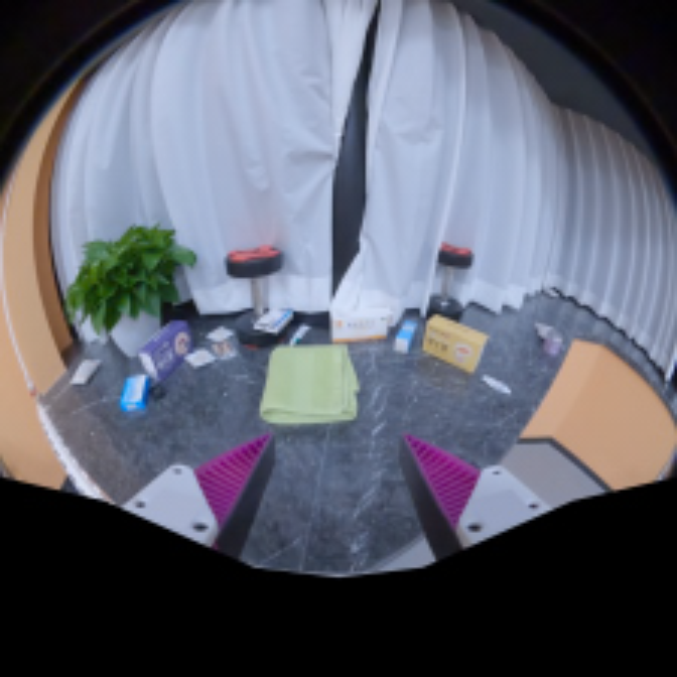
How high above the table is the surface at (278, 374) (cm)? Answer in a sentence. It's 5.2 centimeters up.
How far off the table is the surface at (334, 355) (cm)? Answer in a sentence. It's 6.9 centimeters up.
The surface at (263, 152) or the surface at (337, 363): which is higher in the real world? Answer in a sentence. The surface at (263, 152) is higher.
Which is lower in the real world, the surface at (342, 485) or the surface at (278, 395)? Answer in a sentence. It's the surface at (342, 485).
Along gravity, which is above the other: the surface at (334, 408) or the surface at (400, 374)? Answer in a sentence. The surface at (334, 408) is higher.
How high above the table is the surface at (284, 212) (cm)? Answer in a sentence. Its height is 36.7 centimeters.
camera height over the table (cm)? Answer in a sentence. It's 42.9 centimeters up.
